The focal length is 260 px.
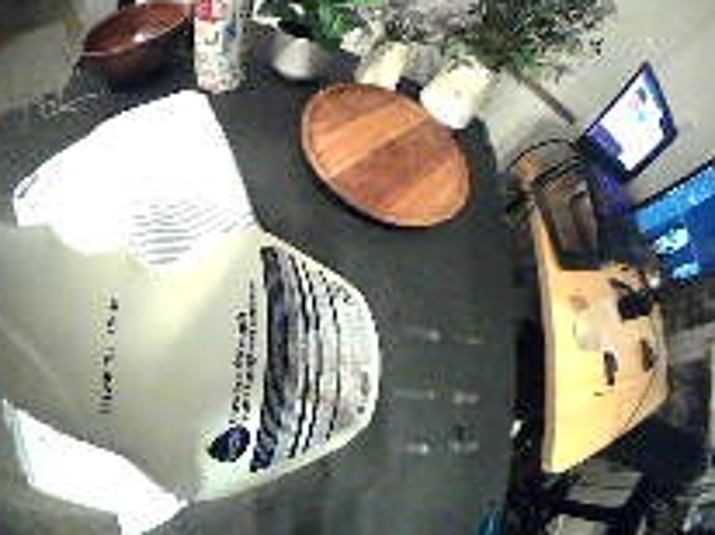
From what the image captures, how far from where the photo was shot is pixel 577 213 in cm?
58.4

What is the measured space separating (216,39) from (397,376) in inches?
18.46

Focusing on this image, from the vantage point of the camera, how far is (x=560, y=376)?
0.39m

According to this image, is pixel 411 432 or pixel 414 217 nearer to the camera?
pixel 411 432

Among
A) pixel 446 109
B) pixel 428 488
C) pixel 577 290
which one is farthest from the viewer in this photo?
pixel 577 290

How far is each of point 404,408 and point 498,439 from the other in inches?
6.47

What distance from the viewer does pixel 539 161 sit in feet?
2.04

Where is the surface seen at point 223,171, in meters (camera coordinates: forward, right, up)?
(0.274, -0.157, 0.109)

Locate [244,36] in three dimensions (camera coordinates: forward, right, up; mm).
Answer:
(254, -159, 305)

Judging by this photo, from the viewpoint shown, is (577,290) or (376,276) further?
(577,290)

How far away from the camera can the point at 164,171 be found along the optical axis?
249mm

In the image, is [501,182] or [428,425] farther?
[501,182]

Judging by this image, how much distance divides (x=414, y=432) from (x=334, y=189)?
292 millimetres

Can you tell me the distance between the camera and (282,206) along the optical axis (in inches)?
11.82

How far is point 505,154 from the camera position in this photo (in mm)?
679

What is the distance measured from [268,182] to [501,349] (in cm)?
39.3

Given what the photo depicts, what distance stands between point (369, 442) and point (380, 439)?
1.2cm

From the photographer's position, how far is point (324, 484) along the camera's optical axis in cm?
21.8

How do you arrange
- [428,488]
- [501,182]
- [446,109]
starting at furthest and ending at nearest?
1. [501,182]
2. [446,109]
3. [428,488]

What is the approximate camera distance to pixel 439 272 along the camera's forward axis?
0.34 metres

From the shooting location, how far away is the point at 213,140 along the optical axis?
0.28 metres

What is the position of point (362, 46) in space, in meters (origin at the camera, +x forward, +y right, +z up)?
(0.431, 0.003, 0.455)

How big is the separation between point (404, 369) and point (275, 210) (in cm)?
23.7
